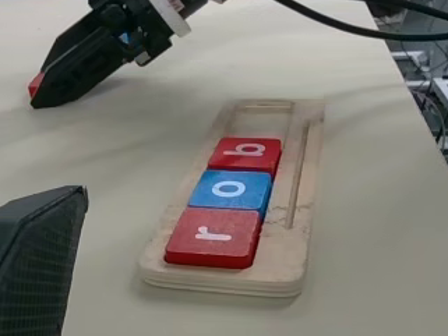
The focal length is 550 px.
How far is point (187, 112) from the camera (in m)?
0.323
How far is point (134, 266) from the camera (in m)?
0.204
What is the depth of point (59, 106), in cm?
34.9
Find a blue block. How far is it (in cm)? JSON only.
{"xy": [244, 191], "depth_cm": 22.4}
